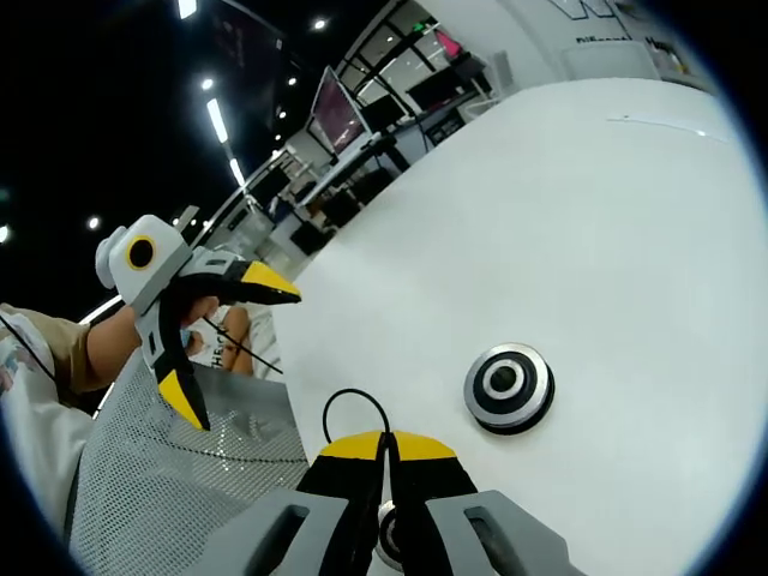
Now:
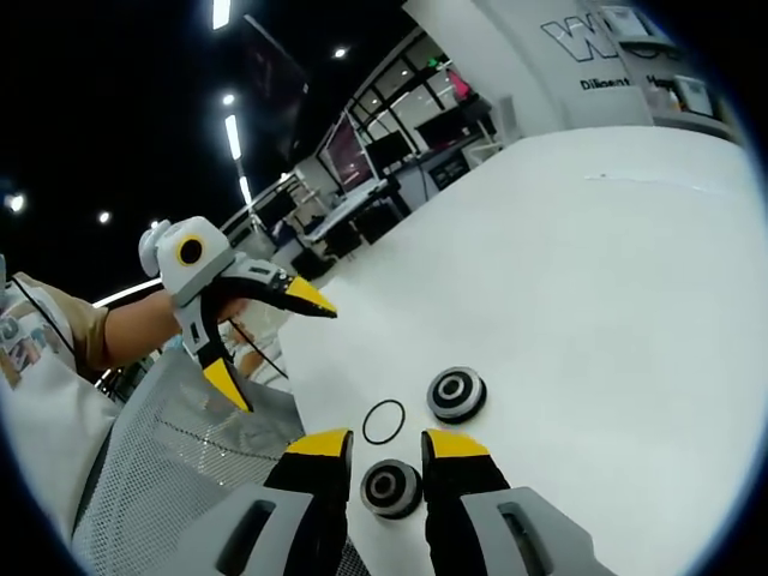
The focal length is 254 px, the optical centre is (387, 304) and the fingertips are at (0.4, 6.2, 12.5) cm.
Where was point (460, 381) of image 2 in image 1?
[516, 367]
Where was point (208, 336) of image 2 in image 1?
[163, 346]
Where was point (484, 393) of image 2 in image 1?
[551, 385]
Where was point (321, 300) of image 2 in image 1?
[281, 283]
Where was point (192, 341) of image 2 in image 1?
[150, 352]
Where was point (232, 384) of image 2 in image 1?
[184, 399]
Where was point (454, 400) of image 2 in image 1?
[509, 400]
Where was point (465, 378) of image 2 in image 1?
[523, 363]
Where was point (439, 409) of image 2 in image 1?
[485, 414]
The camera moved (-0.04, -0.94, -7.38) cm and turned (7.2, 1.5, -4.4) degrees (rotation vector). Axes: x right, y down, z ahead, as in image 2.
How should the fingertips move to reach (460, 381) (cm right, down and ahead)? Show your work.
Match in image 1: (516, 367)
Lens distortion: too large to triangulate
Depth by eye: about 17.0 cm
Right of the camera: about 5.2 cm
Down from the camera: about 5.4 cm
Offset = (right, down, depth) - fingertips = (5.2, 5.4, 17.0) - (0.4, 6.2, 12.5) = (4.8, -0.8, 4.5) cm
Between the fingers? no
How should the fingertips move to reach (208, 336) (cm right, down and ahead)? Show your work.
Match in image 1: (163, 346)
Lens distortion: too large to triangulate
Depth by eye: about 17.2 cm
Right of the camera: about -14.9 cm
Down from the camera: about 2.6 cm
Offset = (right, down, depth) - fingertips = (-14.9, 2.6, 17.2) - (0.4, 6.2, 12.5) = (-15.3, -3.6, 4.7) cm
Between the fingers? no
